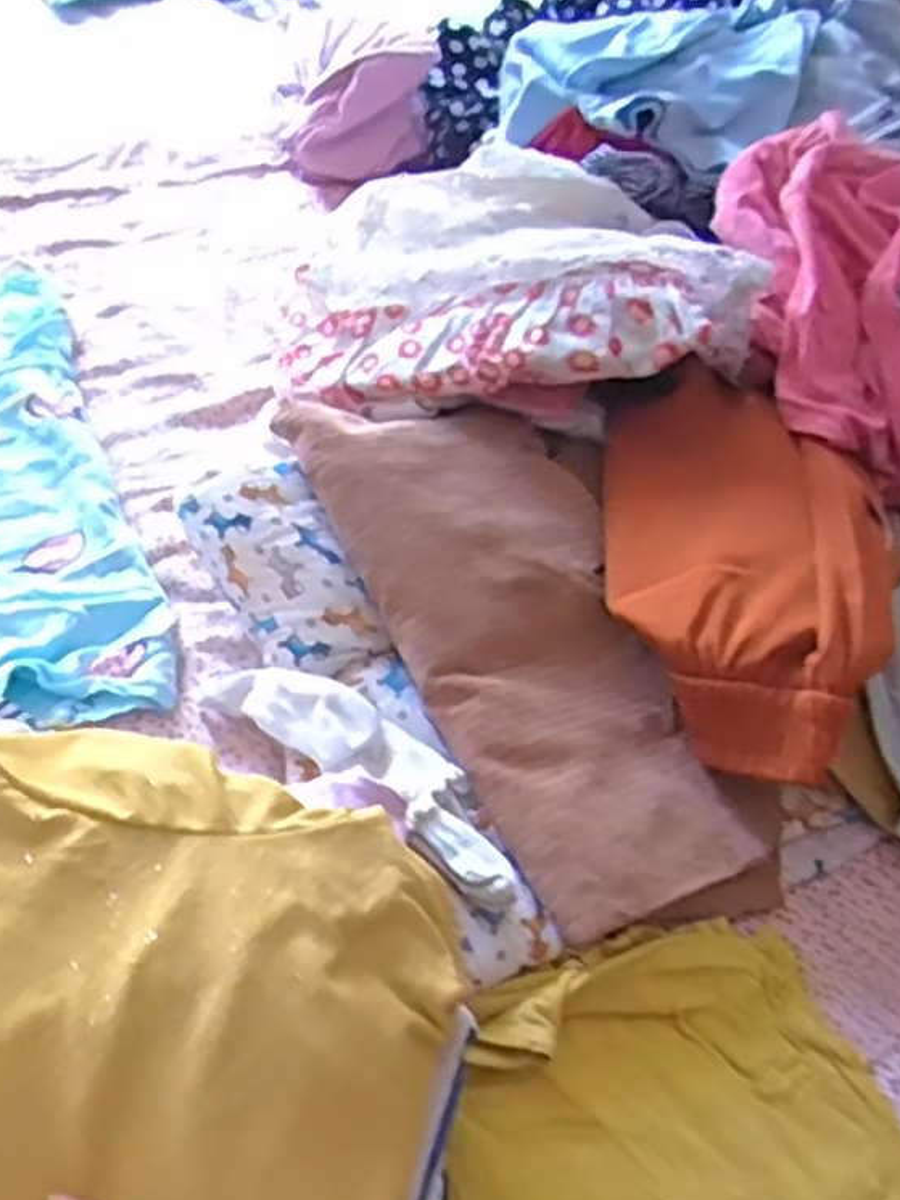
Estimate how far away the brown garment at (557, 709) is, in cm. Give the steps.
Edge pixels: (285, 403), (770, 909)
Actual span: about 37.1 cm
Apparent span = sqrt((770 - 285)^2 + (909 - 403)^2) = 701 px
Focal length: about 1100 px
Distance from the camera = focal length * actual span / apparent span = 1100 * 37.1 / 701 = 58.2 cm
